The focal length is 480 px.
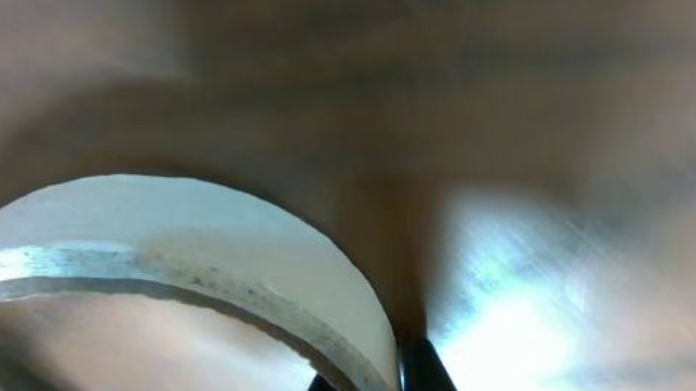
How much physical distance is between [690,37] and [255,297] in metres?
0.074

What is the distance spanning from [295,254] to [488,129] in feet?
0.121

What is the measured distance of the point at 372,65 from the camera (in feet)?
0.242

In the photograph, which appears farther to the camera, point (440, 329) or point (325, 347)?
point (440, 329)

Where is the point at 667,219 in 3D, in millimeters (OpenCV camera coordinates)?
(56, 4, 79)

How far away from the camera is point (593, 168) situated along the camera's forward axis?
0.076m

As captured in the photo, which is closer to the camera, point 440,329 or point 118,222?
point 118,222

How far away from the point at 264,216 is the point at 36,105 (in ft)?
0.134

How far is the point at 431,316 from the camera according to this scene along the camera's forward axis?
0.300 ft

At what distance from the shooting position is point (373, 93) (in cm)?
7.6

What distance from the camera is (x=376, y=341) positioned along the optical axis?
0.258 feet

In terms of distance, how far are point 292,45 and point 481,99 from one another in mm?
30

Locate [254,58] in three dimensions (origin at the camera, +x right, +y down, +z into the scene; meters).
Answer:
(-0.014, -0.021, 0.075)

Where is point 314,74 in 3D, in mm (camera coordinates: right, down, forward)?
(-5, -19, 75)

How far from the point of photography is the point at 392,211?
83 mm

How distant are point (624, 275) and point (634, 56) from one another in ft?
0.130

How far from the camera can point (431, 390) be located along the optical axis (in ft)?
0.225

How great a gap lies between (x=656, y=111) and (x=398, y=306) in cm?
5.6

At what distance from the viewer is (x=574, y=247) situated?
0.082 m

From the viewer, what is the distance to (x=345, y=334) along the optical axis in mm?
70
